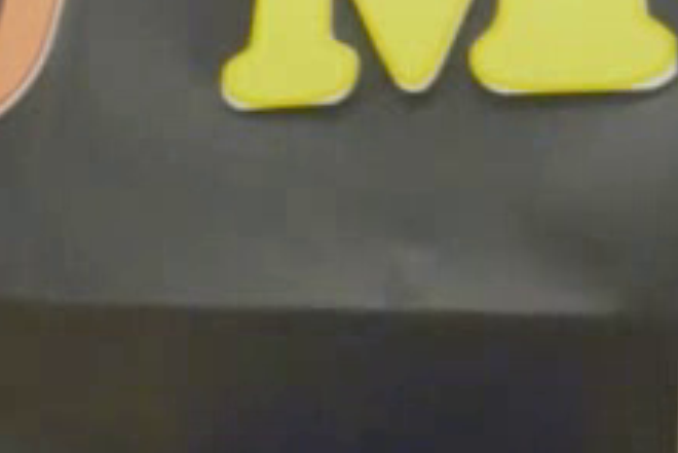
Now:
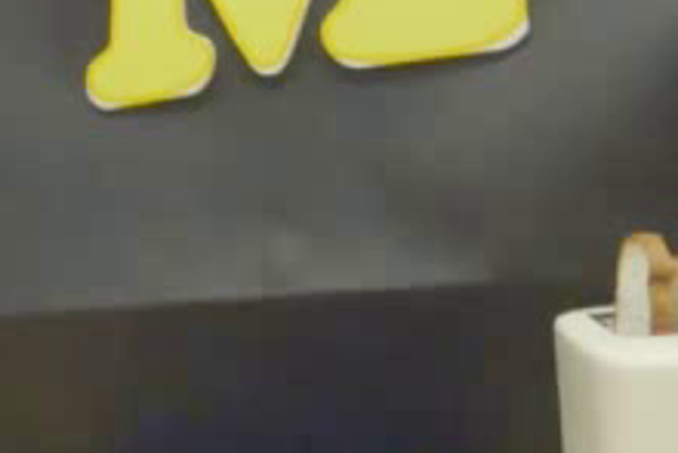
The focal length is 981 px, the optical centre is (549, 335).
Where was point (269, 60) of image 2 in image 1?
[415, 77]
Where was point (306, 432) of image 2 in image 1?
[414, 448]
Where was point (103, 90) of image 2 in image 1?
[238, 91]
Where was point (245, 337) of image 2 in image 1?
[363, 349]
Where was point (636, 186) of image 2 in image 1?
out of view
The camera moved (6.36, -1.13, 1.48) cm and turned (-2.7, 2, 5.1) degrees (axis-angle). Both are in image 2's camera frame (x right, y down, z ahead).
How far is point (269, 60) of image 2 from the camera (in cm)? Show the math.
Same point in image 1: (415, 77)
Lens distortion: too large to triangulate
Depth ≈ 70.5 cm
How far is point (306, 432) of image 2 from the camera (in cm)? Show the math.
Same point in image 1: (414, 448)
Lens distortion: too large to triangulate
Depth ≈ 73.1 cm
